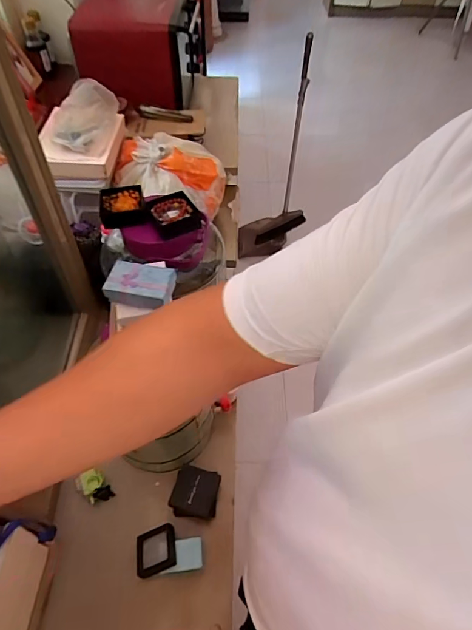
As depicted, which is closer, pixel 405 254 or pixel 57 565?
pixel 405 254

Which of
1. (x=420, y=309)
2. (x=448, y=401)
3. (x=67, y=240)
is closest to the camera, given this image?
(x=448, y=401)

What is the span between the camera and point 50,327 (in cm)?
103.0

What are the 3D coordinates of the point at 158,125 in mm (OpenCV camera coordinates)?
(-227, -558, 1191)

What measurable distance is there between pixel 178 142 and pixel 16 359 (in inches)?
26.51

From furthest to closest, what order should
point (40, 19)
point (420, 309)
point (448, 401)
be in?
point (40, 19), point (420, 309), point (448, 401)

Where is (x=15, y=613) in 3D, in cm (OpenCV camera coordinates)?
(-35.7, 48.3, 65.6)

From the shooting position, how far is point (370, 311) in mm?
250

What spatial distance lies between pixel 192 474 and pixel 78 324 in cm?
46.2

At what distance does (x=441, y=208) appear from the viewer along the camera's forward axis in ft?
0.703

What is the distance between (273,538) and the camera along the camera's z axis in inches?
14.24

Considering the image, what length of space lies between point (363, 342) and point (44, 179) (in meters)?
0.714

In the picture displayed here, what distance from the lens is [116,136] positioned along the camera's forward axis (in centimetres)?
100.5

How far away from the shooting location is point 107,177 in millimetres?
960

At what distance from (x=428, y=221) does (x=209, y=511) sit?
2.291 feet

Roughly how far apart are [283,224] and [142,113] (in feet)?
3.285

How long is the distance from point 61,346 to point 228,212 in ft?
1.942

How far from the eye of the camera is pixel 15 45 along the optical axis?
1151 millimetres

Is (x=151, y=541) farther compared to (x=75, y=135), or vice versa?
(x=75, y=135)

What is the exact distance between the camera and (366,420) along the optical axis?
236 millimetres

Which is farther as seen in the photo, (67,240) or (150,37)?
(150,37)

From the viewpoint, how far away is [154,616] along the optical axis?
73.7cm

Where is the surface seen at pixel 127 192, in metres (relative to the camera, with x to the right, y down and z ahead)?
(-0.195, -0.221, 0.729)
